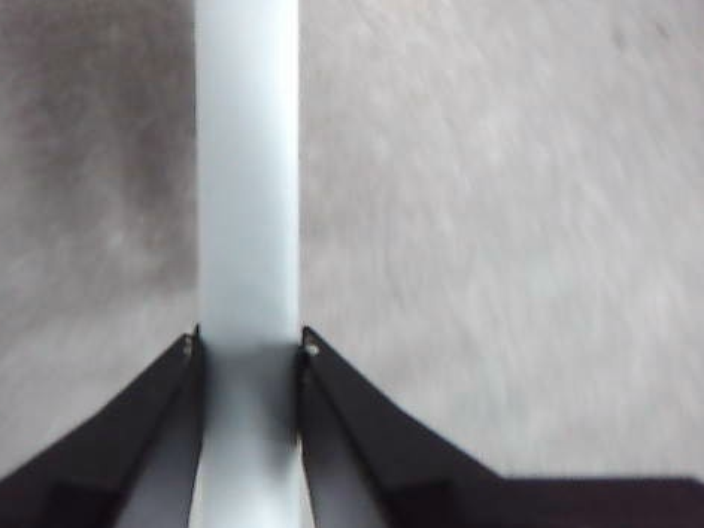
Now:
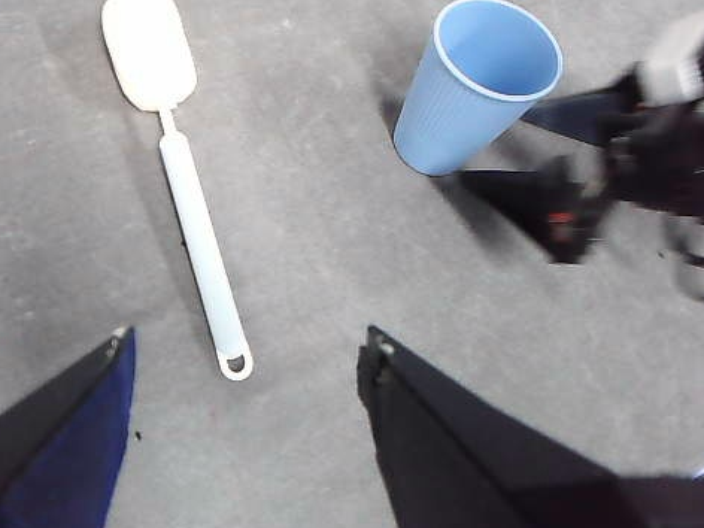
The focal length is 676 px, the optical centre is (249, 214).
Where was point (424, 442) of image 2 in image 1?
on the gripper
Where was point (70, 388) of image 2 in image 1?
on the gripper
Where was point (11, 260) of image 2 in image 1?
out of view
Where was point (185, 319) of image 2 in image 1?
hidden
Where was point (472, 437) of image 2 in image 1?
on the gripper
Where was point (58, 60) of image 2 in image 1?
out of view
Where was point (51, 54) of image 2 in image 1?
out of view
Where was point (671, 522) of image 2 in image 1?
on the gripper
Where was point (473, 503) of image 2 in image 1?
on the gripper
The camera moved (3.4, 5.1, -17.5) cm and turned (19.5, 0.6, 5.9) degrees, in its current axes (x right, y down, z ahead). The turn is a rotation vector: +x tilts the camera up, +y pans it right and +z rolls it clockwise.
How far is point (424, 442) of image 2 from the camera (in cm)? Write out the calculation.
In image 1: it moves with the camera, so can't triangulate
Depth: about 9.8 cm
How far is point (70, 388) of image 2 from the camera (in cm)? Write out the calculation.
In image 1: it moves with the camera, so can't triangulate
Depth: about 10.3 cm
